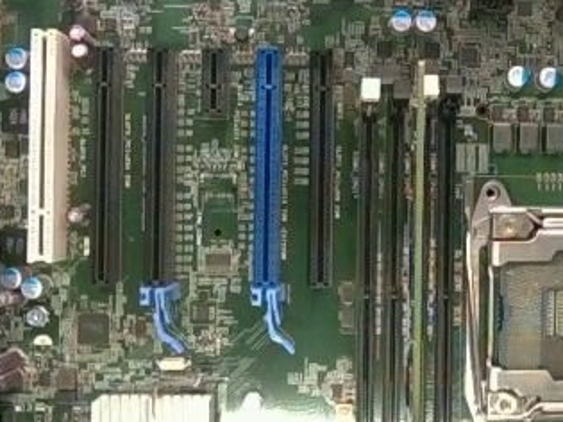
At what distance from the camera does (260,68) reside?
27.1cm

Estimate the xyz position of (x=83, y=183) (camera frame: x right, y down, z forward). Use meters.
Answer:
(-0.075, -0.011, 0.282)

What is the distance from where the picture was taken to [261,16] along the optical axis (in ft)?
0.904

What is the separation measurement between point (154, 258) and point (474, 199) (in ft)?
0.411

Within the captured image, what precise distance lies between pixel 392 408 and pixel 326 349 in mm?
34

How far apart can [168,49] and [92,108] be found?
1.46 inches

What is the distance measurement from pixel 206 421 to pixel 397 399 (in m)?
0.073

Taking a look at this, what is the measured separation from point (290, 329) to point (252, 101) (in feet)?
0.295

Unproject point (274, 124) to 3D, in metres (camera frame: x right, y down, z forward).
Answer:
(-0.002, -0.033, 0.272)

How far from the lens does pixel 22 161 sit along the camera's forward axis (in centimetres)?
28.4

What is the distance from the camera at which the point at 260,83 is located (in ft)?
0.891

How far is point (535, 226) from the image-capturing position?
0.265 m

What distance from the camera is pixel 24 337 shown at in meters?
0.287

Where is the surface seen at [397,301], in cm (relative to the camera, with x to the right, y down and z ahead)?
(4.5, 3.5, 27.2)

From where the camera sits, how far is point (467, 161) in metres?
0.269

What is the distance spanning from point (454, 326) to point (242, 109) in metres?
0.118

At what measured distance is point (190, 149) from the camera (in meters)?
0.279

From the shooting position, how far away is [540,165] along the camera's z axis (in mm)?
267
